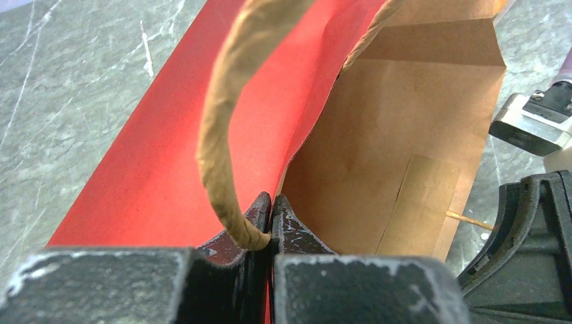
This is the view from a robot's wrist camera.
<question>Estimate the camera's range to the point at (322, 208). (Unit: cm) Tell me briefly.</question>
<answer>The distance between the lens and the point at (322, 208) is 23.9 centimeters.</answer>
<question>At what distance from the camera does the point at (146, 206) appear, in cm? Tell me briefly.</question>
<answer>The z-distance from the camera to the point at (146, 206) is 25.6 centimeters.</answer>
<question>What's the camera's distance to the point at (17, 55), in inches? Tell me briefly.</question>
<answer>The point at (17, 55) is at a depth of 17.6 inches.</answer>
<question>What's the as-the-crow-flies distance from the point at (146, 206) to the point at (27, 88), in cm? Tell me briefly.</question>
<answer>Measured point to point, the point at (146, 206) and the point at (27, 88) are 34.3 centimeters apart.</answer>
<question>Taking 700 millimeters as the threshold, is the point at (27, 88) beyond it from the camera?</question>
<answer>No.</answer>
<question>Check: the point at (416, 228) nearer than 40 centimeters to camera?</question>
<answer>Yes.</answer>
